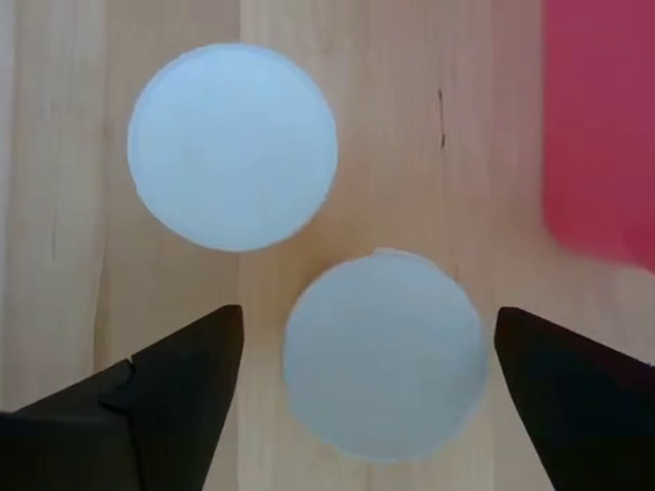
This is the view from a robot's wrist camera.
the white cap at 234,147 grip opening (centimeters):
4.4
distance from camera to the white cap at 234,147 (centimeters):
9.5
